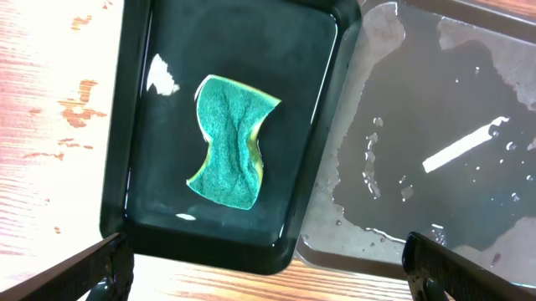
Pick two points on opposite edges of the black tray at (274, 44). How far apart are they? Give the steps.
True size ~ 19.1 cm
Edges: (112, 114), (325, 139)
Size in pixels = sqrt((325 - 112)**2 + (139 - 114)**2) = 214 px
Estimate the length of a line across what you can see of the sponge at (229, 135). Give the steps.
True size ~ 11.2 cm
Edges: (214, 200), (241, 84)
Size in pixels = sqrt((241 - 214)**2 + (200 - 84)**2) = 119 px
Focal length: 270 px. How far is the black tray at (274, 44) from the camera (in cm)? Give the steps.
Distance = focal length * true size / size in pixels = 270 * 19.1 / 214 = 24.1 cm
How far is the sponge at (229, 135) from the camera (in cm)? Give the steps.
Distance = focal length * true size / size in pixels = 270 * 11.2 / 119 = 25.4 cm
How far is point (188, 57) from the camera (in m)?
0.254
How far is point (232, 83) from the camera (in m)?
0.233
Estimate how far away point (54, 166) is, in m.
0.273
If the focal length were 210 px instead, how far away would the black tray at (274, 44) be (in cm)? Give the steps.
Distance = focal length * true size / size in pixels = 210 * 19.1 / 214 = 18.7 cm
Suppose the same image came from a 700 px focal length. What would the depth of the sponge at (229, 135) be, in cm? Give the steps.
Distance = focal length * true size / size in pixels = 700 * 11.2 / 119 = 65.9 cm
